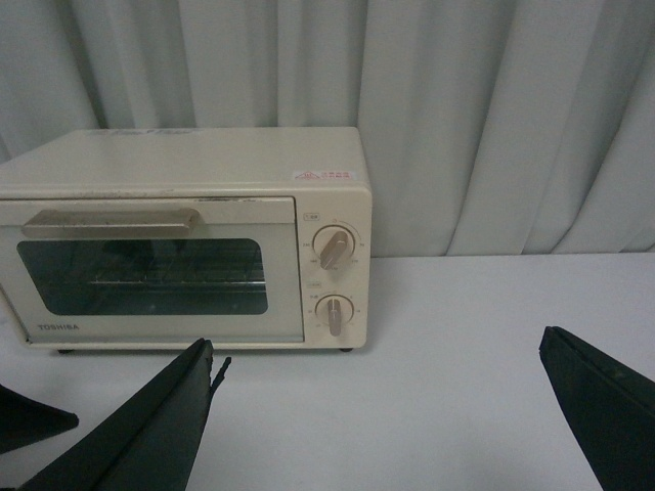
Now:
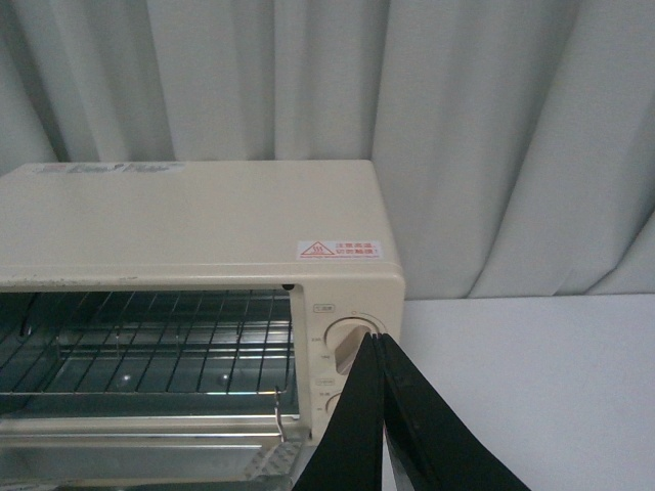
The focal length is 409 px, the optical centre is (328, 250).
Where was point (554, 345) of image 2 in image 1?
[516, 289]
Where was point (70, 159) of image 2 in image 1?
[111, 127]
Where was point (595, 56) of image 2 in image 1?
[531, 38]
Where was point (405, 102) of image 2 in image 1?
[383, 77]
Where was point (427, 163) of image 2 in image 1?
[403, 129]
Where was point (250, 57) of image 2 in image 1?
[258, 41]
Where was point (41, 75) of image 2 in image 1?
[90, 58]
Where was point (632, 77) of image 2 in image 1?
[563, 54]
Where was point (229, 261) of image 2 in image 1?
[241, 182]
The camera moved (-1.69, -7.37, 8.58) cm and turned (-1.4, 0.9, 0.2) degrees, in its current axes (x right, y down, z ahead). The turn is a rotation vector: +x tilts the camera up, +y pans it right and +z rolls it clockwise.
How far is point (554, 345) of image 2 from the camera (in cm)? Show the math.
In image 1: (516, 289)
Lens distortion: small
With the camera's turn undone = (516, 289) rotated by (1.4, -0.9, -0.2) degrees = (508, 278)
Parallax in y = 278 - 345 = -67 px
Pixels from centre = 278 - 250 = 28 px
Depth = (focal length * move down - pixels from centre * move ahead) / parallax = (409 * (-7.37) - 28 * 8.58) / (-67) = (-3014.33 - 240.24) / (-67) = -3254.57 / (-67) = 48.6 cm
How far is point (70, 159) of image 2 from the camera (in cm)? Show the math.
In image 1: (111, 127)
Lens distortion: small
With the camera's turn undone = (111, 127) rotated by (1.4, -0.9, -0.2) degrees = (101, 116)
Parallax in y = 116 - 159 = -43 px
Pixels from centre = 116 - 250 = -134 px
Depth = (focal length * move down - pixels from centre * move ahead) / parallax = (409 * (-7.37) - (-134) * 8.58) / (-43) = (-3014.33 - (-1149.72)) / (-43) = -1864.61 / (-43) = 43.4 cm
